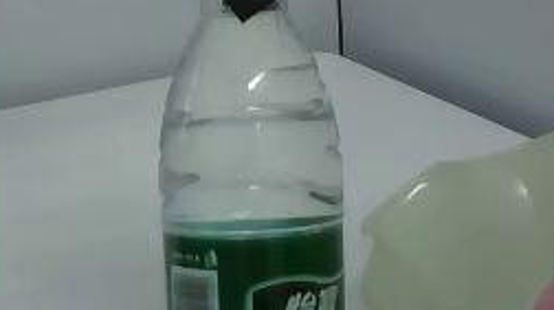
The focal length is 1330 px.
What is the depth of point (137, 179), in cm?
74.2
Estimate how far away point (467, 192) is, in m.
0.55
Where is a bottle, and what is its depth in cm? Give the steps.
Pixel: (251, 163)
Edge pixels: (166, 236), (342, 233)
Span in pixels = √((342 − 166)² + (236 − 233)²) = 176 px
True span ≈ 5.7 cm
Depth = focal length × true span / span in pixels = 1330 × 5.7 / 176 = 43.1 cm
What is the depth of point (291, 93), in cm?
41.8
